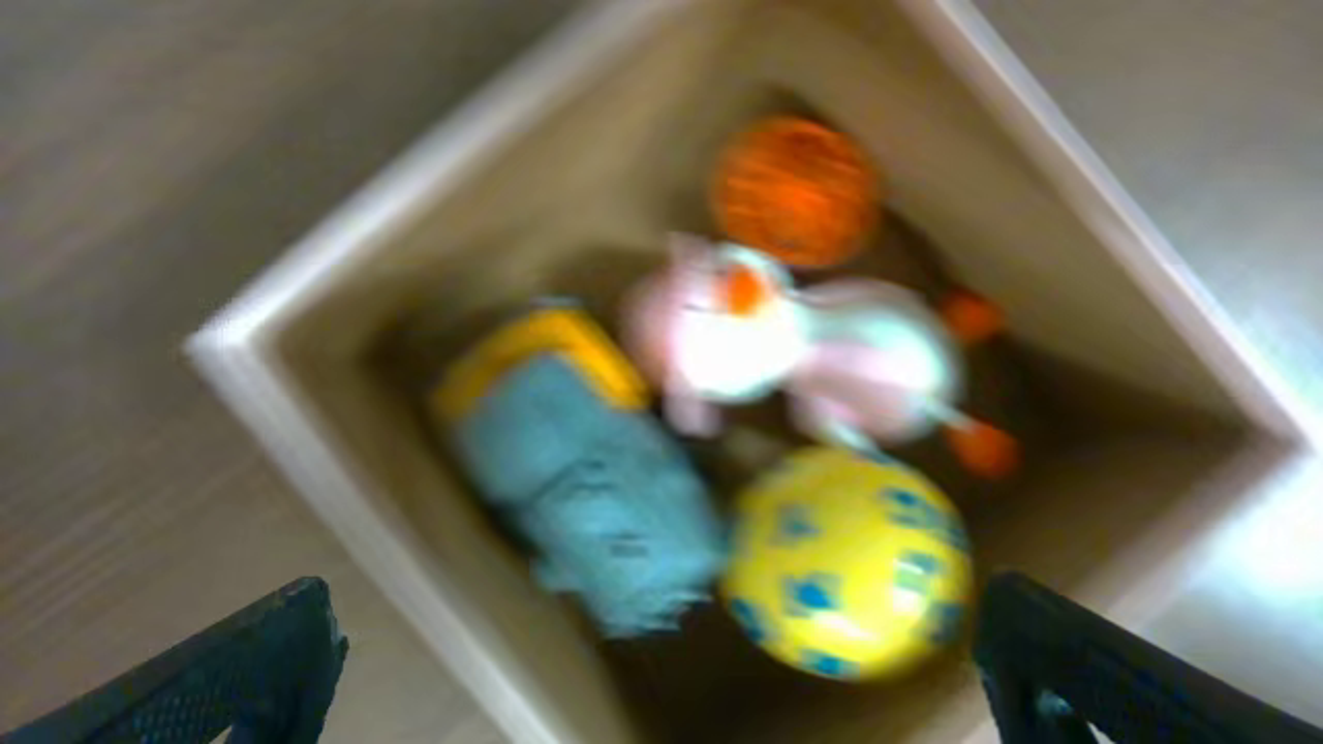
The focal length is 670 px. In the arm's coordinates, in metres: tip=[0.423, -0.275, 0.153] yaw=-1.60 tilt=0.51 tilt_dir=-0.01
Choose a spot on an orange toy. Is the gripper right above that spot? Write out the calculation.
Orange toy: pixel (796, 189)
Spot straight below the gripper: (663, 515)
Offset right in the image ≈ 0.043 m
Offset up in the image ≈ 0.102 m
Image right, in the arm's axes = (cos(yaw), sin(yaw)) = (cos(-1.60), sin(-1.60)) = (-0.029, -1.000)
Image up, in the arm's axes = (-sin(yaw), cos(yaw)) = (1.000, -0.029)
Move = offset right × image right + offset up × image up = 0.043 × (-0.029, -1.000) + 0.102 × (1.000, -0.029) = (0.101, -0.046) m
Target = tip + move = (0.423, -0.275) + (0.101, -0.046) = (0.524, -0.321) m
Distance to move = √(0.101² + (-0.046)²) = 0.111 m
Lined up (within 0.02 m)? 0.111 ≥ 0.02, so no
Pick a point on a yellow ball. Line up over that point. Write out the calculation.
Yellow ball: pixel (848, 579)
Spot straight below the gripper: (663, 515)
Offset right in the image ≈ 0.048 m
Offset up in the image ≈ -0.015 m
Image right, in the arm's axes = (cos(yaw), sin(yaw)) = (cos(-1.60), sin(-1.60)) = (-0.029, -1.000)
Image up, in the arm's axes = (-sin(yaw), cos(yaw)) = (1.000, -0.029)
Move = offset right × image right + offset up × image up = 0.048 × (-0.029, -1.000) + (-0.015) × (1.000, -0.029) = (-0.016, -0.048) m
Target = tip + move = (0.423, -0.275) + (-0.016, -0.048) = (0.407, -0.323) m
Distance to move = √((-0.016)² + (-0.048)²) = 0.051 m
Lined up before the move (within 0.02 m)? 0.051 ≥ 0.02, so no
